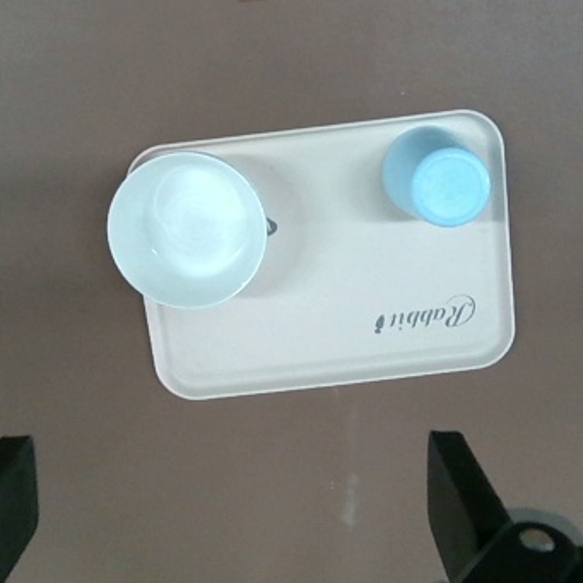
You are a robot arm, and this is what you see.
If I pad the canvas so the light blue cup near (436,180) ends up centred, which side needs no padding, left or right?
[A] left
[B] right
[A]
Scanning this image right to left, as in Arabic, would you reach the light blue cup before or after the centre?
[A] before
[B] after
[A]
